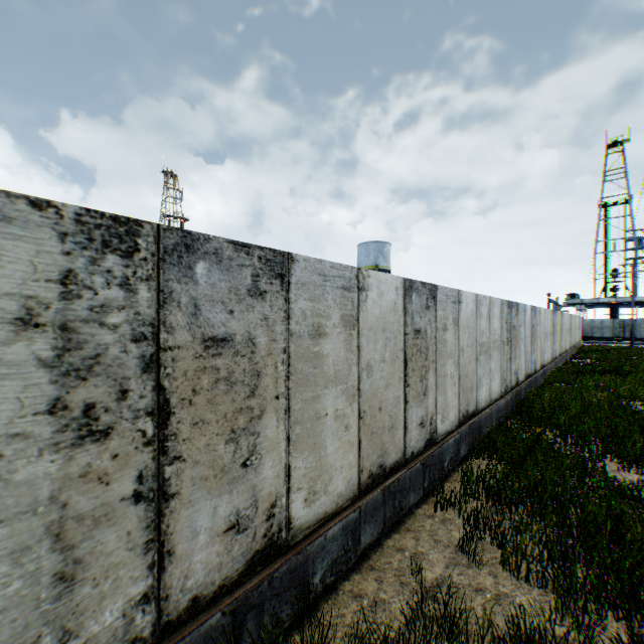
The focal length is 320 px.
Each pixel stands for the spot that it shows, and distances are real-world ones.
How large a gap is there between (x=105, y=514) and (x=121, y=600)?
604 millimetres

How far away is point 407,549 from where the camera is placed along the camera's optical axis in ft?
14.4

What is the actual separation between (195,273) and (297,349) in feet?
4.17

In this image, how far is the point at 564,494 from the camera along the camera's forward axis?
5137mm

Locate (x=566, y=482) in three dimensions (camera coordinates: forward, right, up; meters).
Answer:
(5.86, 4.44, -2.92)

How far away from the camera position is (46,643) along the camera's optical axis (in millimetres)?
1820

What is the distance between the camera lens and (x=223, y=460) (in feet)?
8.73

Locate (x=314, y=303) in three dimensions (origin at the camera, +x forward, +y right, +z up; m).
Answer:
(3.48, -0.08, 0.20)

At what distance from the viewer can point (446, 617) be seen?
329 cm

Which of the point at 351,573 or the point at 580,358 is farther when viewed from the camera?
the point at 580,358

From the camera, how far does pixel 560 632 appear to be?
127 inches

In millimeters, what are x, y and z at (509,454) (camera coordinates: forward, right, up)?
(7035, 4100, -2891)

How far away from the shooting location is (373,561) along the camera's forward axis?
13.7ft

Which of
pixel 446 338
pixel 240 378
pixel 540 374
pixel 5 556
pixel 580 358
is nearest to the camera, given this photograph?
pixel 5 556

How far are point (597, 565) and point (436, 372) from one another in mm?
3132

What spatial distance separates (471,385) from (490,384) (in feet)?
5.41

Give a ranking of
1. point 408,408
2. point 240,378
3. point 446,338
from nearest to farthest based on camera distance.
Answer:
point 240,378
point 408,408
point 446,338

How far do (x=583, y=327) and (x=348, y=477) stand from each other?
61.9 m

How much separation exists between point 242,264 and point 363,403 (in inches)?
95.6

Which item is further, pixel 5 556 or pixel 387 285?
pixel 387 285

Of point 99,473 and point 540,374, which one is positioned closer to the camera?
point 99,473

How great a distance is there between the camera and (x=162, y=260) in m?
2.29

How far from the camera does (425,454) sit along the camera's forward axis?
5.56 m
